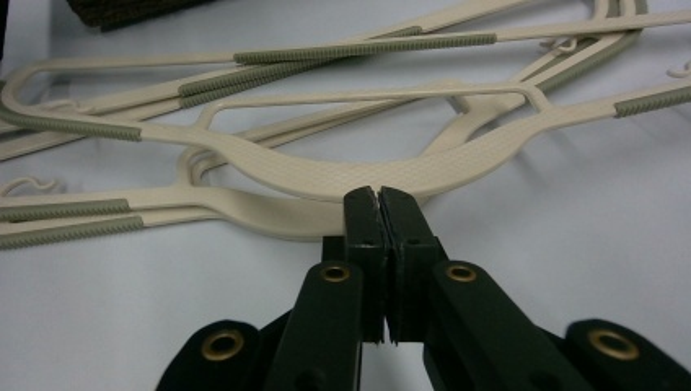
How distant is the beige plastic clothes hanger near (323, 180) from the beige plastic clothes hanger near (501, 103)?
11.2 centimeters.
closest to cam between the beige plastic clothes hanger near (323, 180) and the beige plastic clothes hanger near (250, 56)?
The beige plastic clothes hanger near (323, 180).
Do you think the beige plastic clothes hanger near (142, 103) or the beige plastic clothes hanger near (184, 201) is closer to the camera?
The beige plastic clothes hanger near (184, 201).
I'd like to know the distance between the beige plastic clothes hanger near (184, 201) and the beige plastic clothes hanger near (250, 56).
9.9 centimeters.
